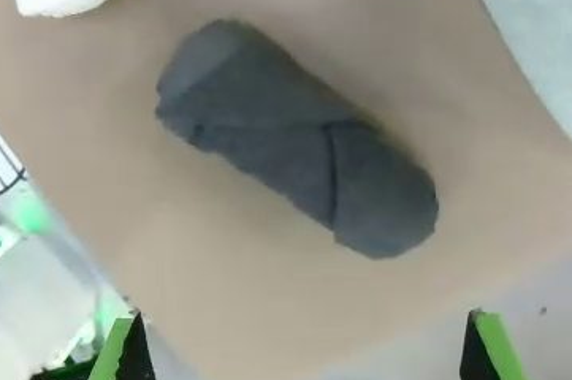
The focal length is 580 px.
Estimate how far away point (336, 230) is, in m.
0.377
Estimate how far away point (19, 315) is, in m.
0.543
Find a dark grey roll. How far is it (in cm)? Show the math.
Position in the image: (238, 100)
Opposite edges: (174, 54), (433, 226)
Size in pixels = sqrt((433 - 174)^2 + (226 - 54)^2) = 311 px
Physical size: about 20.4 cm
Depth = focal length * physical size / size in pixels = 580 * 20.4 / 311 = 38.0 cm
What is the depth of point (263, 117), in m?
0.356
